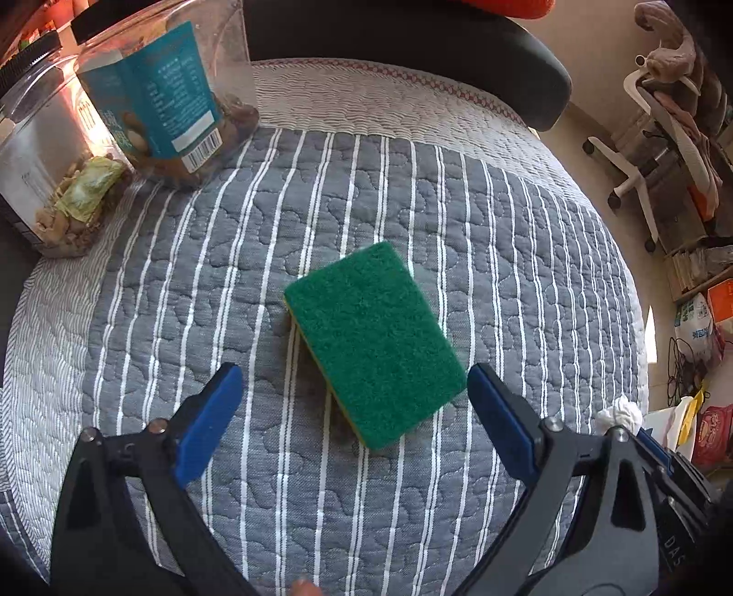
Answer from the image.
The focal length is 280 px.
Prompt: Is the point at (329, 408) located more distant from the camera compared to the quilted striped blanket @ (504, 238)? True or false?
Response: false

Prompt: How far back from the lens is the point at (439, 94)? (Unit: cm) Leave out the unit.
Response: 24.1

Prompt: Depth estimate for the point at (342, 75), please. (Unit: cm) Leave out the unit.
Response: 22.8

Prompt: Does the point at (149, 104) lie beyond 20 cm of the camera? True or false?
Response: false

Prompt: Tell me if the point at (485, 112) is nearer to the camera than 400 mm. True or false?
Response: true

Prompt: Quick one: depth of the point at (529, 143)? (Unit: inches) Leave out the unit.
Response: 9.5

